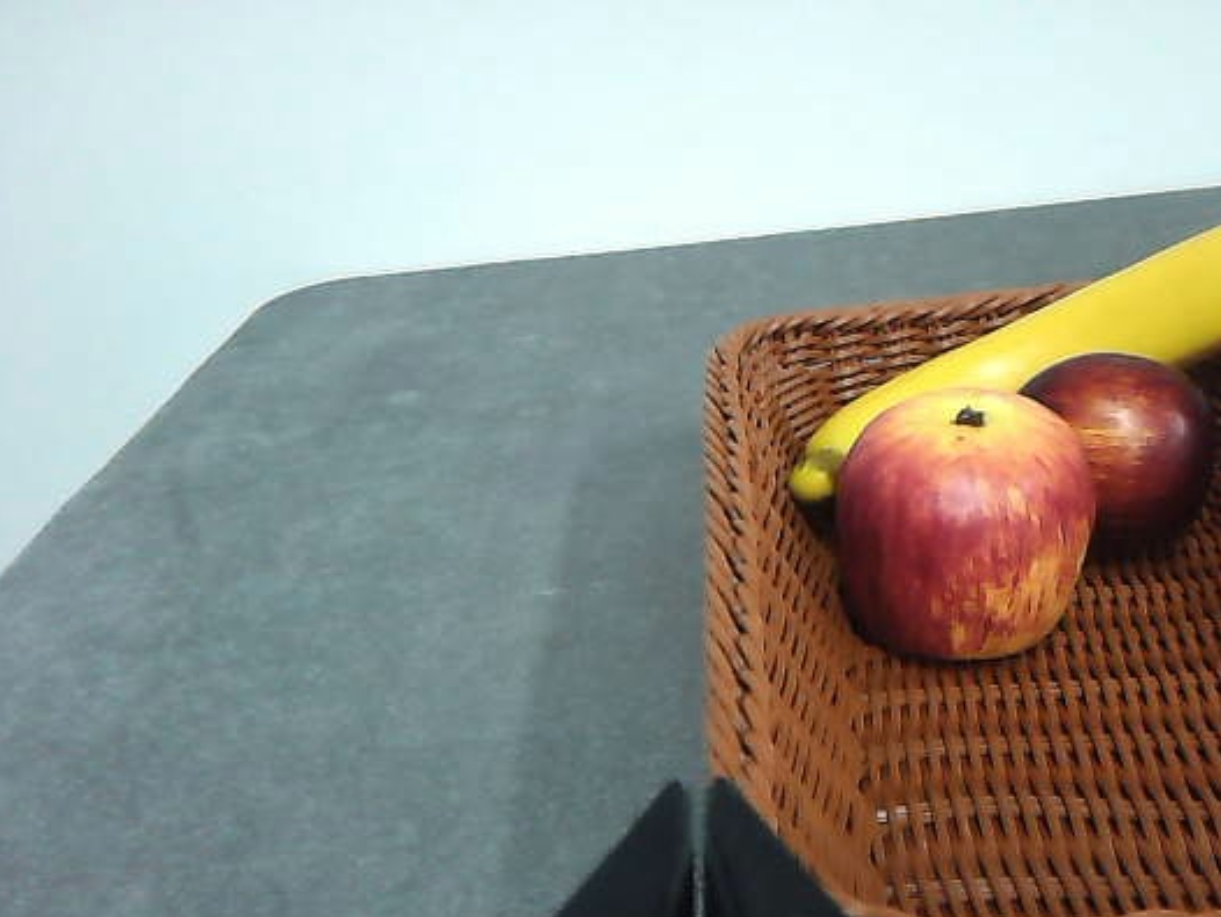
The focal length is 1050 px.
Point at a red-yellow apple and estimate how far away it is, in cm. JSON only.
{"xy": [964, 486], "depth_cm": 26.5}
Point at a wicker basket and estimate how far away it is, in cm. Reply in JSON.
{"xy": [1150, 822], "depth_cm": 24.9}
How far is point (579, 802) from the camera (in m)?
0.283
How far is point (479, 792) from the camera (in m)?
0.290
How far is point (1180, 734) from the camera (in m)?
0.272
